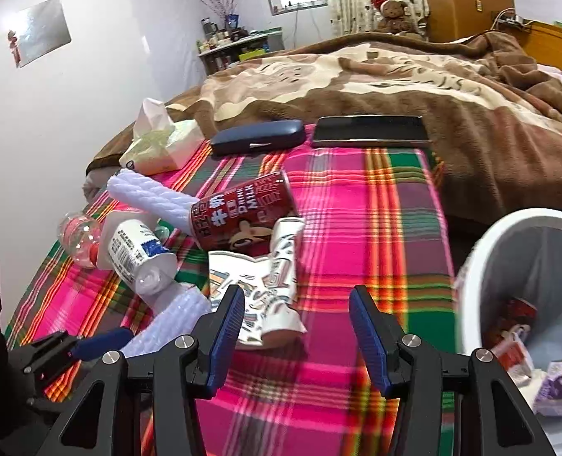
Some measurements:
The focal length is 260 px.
Is distance camera to pixel (189, 100) smaller than 40 centimeters?
=> no
How far does the camera sit from pixel (122, 43)?
=> 118.2 centimeters
Is pixel (308, 154) more remote from the camera than pixel (266, 18)?
=> no
How far from pixel (122, 43) is pixel (298, 193)?
=> 190.4 centimeters
Report the depth value at pixel (298, 193).
=> 26.0 centimeters
